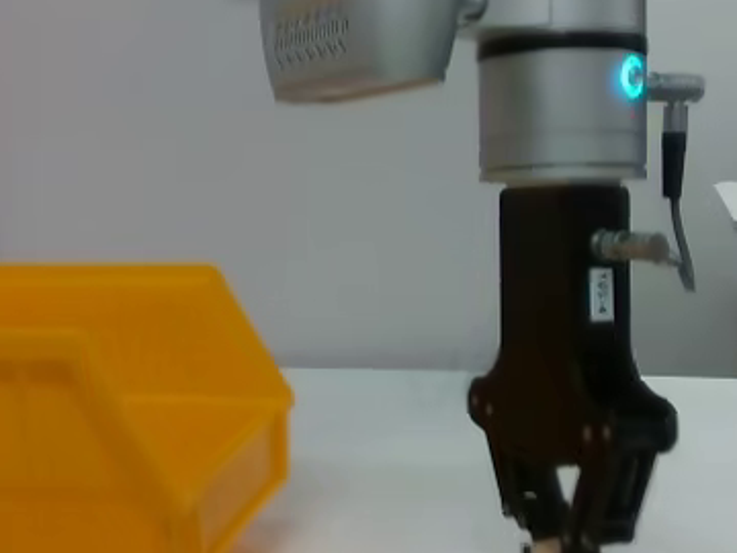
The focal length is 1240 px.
[request] In this picture, how far from the camera is the spot at 250,62?
[reply] 0.827 metres
[request] What is the direct line distance between the spot at 172,502 and the spot at 660,412?
[reply] 0.163 metres
[request] Which sits further from the lens, the spot at 502,549 or the spot at 480,242?
[reply] the spot at 480,242
[request] what depth is the spot at 660,412 at
[reply] 0.382 metres
[request] Find which of the spot at 142,408 and the spot at 578,128 lies farther from the camera.
[reply] the spot at 142,408
[request] Quick sanity check: the spot at 172,502 more than 0.2 metres out from the camera?
[reply] yep
[request] distance from the spot at 502,549 to the spot at 480,242?
[reply] 0.332 metres
[request] What's the distance between the spot at 142,408 and the spot at 578,128?
[reply] 0.259 metres
